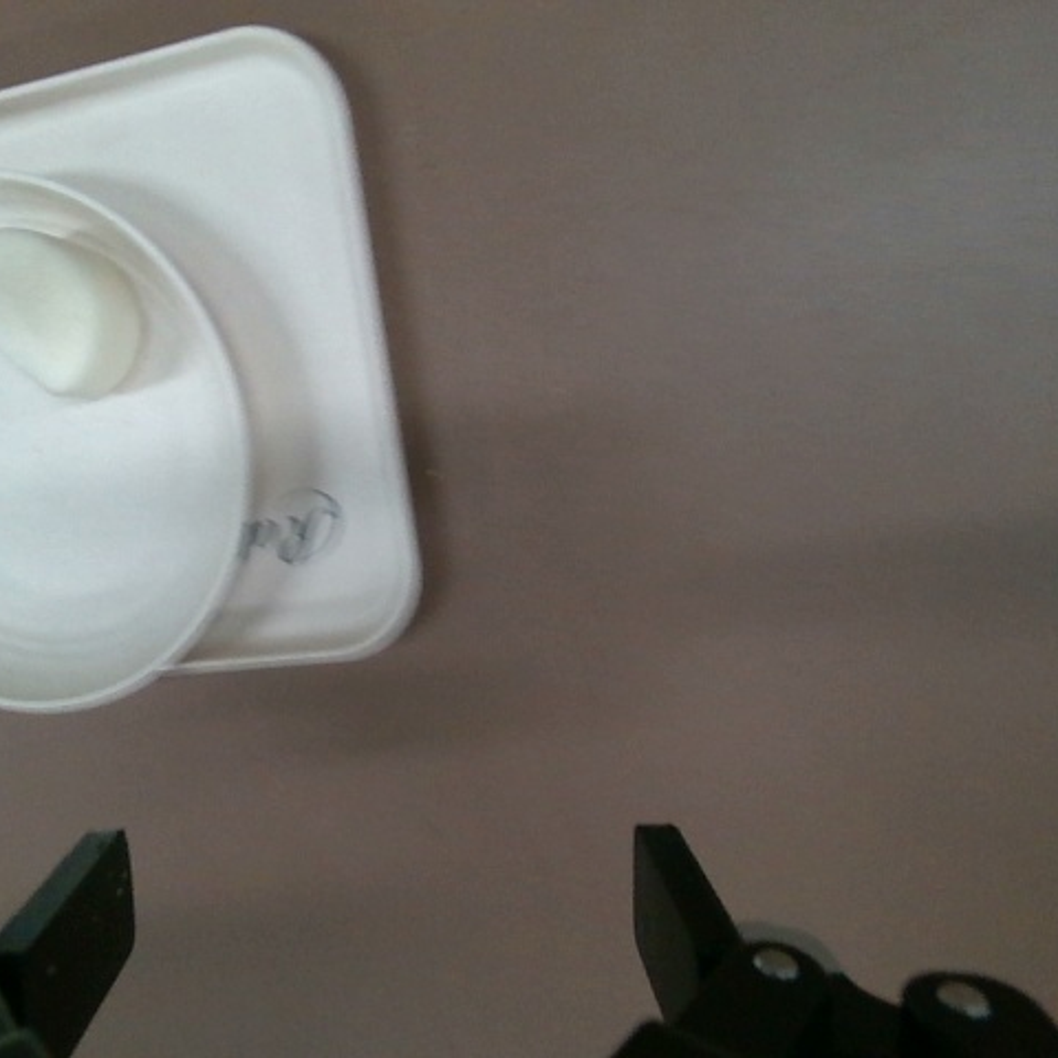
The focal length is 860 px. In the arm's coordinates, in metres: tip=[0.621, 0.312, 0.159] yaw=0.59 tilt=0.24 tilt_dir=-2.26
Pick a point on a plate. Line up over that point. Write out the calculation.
Plate: pixel (34, 541)
Going straight down, the gripper lands at: (501, 621)
Gap right in the picture ≈ -0.187 m
Gap up in the picture ≈ 0.025 m
Picture right, in the arm's axes = (cos(yaw), sin(yaw)) = (cos(0.59), sin(0.59)) = (0.831, 0.556)
Picture up, in the arm's axes = (-sin(yaw), cos(yaw)) = (-0.556, 0.831)
Move = gap right * picture right + gap up * picture up = -0.187 * (0.831, 0.556) + 0.025 * (-0.556, 0.831) = (-0.169, -0.083) m
Goal = tip + move = (0.621, 0.312) + (-0.169, -0.083) = (0.452, 0.229) m
Length of the move = sqrt((-0.169)^2 + (-0.083)^2) = 0.188 m
Lined up to begin with (within 0.02 m)? 0.188 >= 0.02, so no
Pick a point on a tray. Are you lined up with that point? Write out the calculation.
Tray: pixel (217, 142)
Going straight down, the gripper lands at: (501, 621)
Gap right in the picture ≈ -0.098 m
Gap up in the picture ≈ 0.169 m
Picture right, in the arm's axes = (cos(yaw), sin(yaw)) = (cos(0.59), sin(0.59)) = (0.831, 0.556)
Picture up, in the arm's axes = (-sin(yaw), cos(yaw)) = (-0.556, 0.831)
Move = gap right * picture right + gap up * picture up = -0.098 * (0.831, 0.556) + 0.169 * (-0.556, 0.831) = (-0.175, 0.086) m
Goal = tip + move = (0.621, 0.312) + (-0.175, 0.086) = (0.446, 0.398) m
Length of the move = sqrt((-0.175)^2 + 0.086^2) = 0.195 m
Lined up (within 0.02 m)? 0.195 >= 0.02, so no
